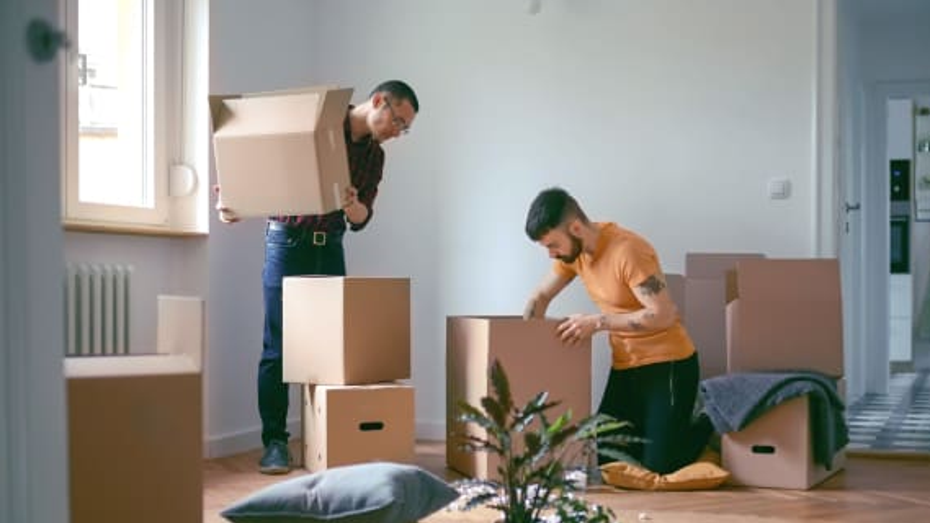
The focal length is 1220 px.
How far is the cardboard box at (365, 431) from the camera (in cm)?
404.7
